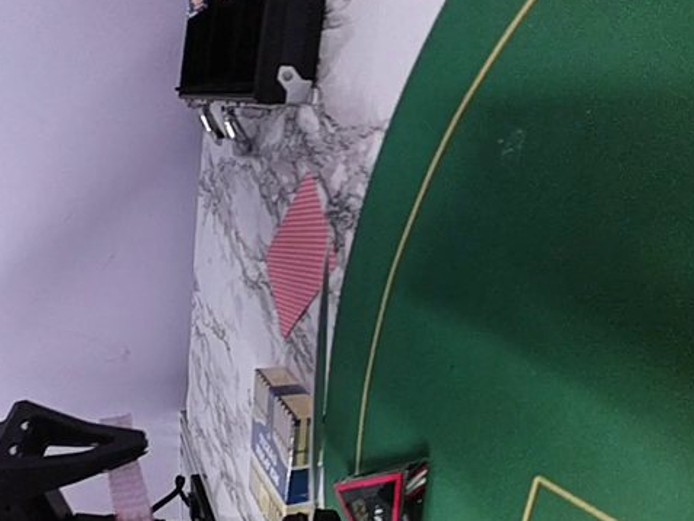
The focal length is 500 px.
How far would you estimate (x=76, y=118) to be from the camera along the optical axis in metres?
0.497

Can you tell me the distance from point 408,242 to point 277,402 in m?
0.127

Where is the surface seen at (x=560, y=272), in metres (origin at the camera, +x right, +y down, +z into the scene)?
(0.057, 0.003, 0.125)

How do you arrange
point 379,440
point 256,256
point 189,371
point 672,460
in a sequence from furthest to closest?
1. point 189,371
2. point 256,256
3. point 379,440
4. point 672,460

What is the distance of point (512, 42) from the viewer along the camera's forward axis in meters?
0.137

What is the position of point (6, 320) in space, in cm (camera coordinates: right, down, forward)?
(-42.8, 7.4, 52.8)

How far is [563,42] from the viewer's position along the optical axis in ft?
0.395

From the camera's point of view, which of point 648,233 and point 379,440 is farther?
point 379,440

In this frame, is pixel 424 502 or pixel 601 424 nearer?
pixel 601 424

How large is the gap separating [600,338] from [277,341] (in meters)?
0.236

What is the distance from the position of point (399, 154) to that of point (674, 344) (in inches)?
5.00

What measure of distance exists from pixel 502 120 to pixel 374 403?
4.96 inches

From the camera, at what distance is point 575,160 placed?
120mm

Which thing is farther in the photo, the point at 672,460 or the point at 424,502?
the point at 424,502

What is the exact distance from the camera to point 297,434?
0.245 metres

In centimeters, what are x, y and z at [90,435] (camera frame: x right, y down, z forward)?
(-12.3, 8.5, 21.1)

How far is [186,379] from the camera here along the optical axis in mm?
668

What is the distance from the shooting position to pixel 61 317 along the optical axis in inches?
22.09

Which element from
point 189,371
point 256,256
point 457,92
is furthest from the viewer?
point 189,371

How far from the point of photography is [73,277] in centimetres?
55.3

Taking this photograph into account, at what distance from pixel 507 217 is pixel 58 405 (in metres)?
0.668

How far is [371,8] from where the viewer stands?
0.702ft

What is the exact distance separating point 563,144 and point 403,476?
123 mm
